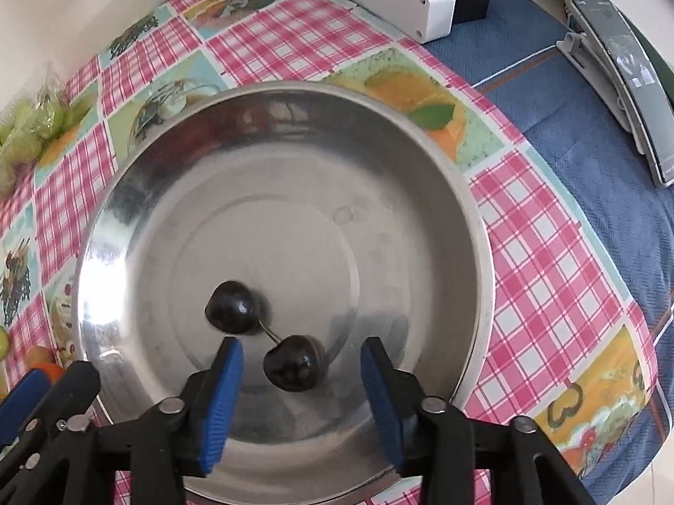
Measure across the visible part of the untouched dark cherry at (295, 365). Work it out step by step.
Physical size ≈ 2.7 cm
Endpoints: (282, 339), (308, 390)
Apparent size = √((308 − 282)² + (390 − 339)²) = 57 px
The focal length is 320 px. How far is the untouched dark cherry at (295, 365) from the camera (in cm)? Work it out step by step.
Depth = focal length × physical size / apparent size = 320 × 2.7 / 57 = 15.2 cm
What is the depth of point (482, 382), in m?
0.133
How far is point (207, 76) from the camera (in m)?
0.229
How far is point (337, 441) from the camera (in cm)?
14.1
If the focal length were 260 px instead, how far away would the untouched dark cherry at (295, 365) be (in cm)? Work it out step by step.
Depth = focal length × physical size / apparent size = 260 × 2.7 / 57 = 12.3 cm
